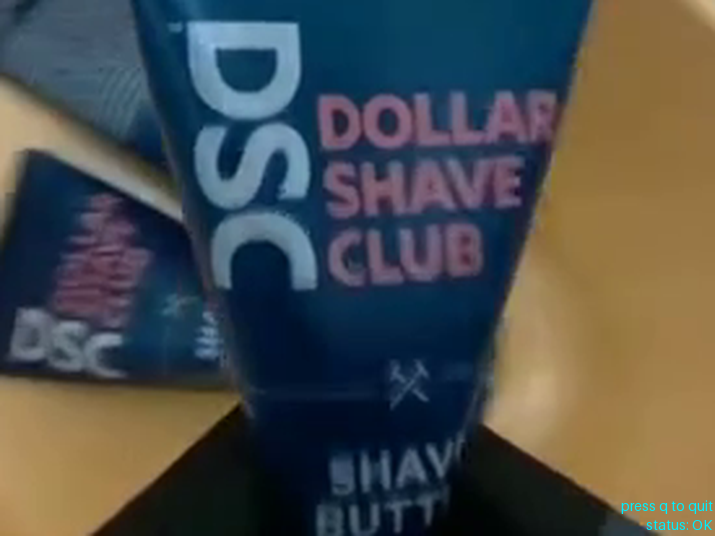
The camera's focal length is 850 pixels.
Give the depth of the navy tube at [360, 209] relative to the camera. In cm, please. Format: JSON {"answer_cm": 7.1}
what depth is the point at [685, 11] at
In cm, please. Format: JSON {"answer_cm": 12.4}
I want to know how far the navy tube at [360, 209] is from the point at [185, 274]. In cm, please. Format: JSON {"answer_cm": 9.7}
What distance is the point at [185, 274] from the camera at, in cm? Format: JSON {"answer_cm": 16.2}
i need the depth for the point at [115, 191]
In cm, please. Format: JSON {"answer_cm": 16.7}
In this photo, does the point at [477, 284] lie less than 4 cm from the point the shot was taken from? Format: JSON {"answer": false}
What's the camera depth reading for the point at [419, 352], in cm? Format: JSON {"answer_cm": 7.5}
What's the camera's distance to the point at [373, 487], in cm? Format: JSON {"answer_cm": 7.9}
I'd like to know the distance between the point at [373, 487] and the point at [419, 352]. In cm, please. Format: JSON {"answer_cm": 1.4}
